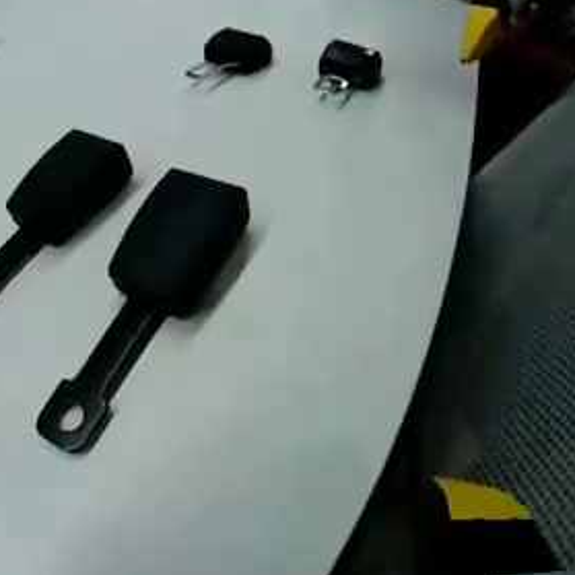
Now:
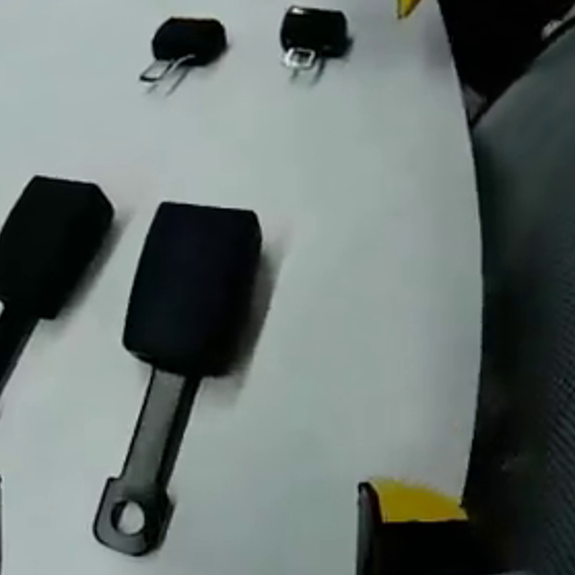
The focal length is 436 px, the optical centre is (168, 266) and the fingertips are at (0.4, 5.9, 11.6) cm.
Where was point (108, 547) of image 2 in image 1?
[47, 440]
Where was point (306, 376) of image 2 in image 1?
[259, 333]
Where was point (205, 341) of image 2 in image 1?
[177, 286]
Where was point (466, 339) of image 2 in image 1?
[418, 329]
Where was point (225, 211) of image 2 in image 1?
[221, 184]
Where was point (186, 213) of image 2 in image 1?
[189, 180]
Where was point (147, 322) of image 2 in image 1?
[131, 260]
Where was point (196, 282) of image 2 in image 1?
[182, 232]
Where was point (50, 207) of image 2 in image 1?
[79, 155]
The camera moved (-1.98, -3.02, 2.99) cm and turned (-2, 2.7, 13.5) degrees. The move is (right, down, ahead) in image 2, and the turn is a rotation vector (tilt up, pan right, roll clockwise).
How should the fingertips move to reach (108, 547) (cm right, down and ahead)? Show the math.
Same point in image 1: (47, 440)
Lens distortion: too large to triangulate
Estimated depth ≈ 15.2 cm
Right of the camera ≈ -2.5 cm
Down from the camera ≈ 11.6 cm
From the fingertips = (right, down, depth) - fingertips = (-2.5, 11.6, 15.2) - (0.4, 5.9, 11.6) = (-2.9, 5.7, 3.6) cm
Would the fingertips close on that exact spot? no
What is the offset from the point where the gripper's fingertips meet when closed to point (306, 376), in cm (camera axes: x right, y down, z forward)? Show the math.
Same point in image 1: (259, 333)
Lens distortion: small
With the camera's turn undone = (259, 333) rotated by (2, -2.7, -13.5) degrees = (249, 297)
Shift in y = 297 - 376 = -79 px
Pixels from centre = 297 - 266 = 31 px
Depth = (focal length × move down - pixels from centre × move ahead) / shift = (436 × (-3.02) - 31 × 2.99) / (-79) = (-1316.72 - 92.69) / (-79) = -1409.41 / (-79) = 17.8 cm
Right of the camera ≈ 6.0 cm
Down from the camera ≈ 4.8 cm
From the fingertips = (right, down, depth) - fingertips = (6.0, 4.8, 17.8) - (0.4, 5.9, 11.6) = (5.6, -1.1, 6.2) cm
Would the fingertips close on that exact spot? no
